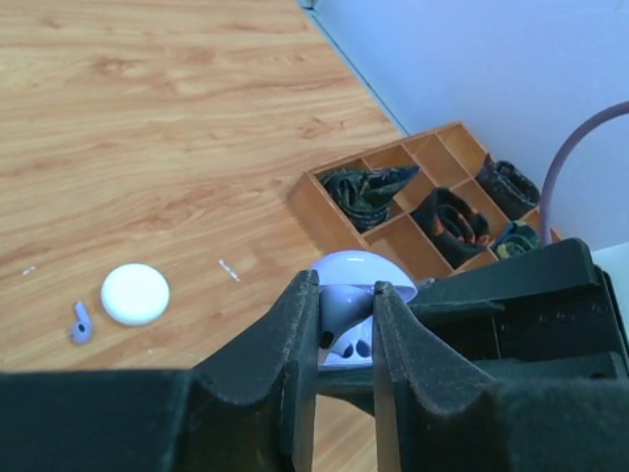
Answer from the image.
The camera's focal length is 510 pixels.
How much distance lies between the spot at pixel (8, 337) and the spot at pixel (355, 455), point to point? I need it in centimeters. No need to be exact.
27 centimetres
How much larger is the depth of the spot at pixel (599, 107) than that of the spot at pixel (195, 263)? I need it in centimeters. No need to be exact.
18 centimetres
What's the length of the vector from the spot at pixel (168, 7) to the spot at pixel (195, 263)? I need it in centimeters. No need to be exact.
38 centimetres
I need to know which of the spot at pixel (108, 204) and the spot at pixel (8, 337) is farther from the camera.
the spot at pixel (108, 204)
How much further from the lens than the spot at pixel (460, 309) is the spot at pixel (355, 455)? I need it in centimeters. No need to be exact.
22 centimetres
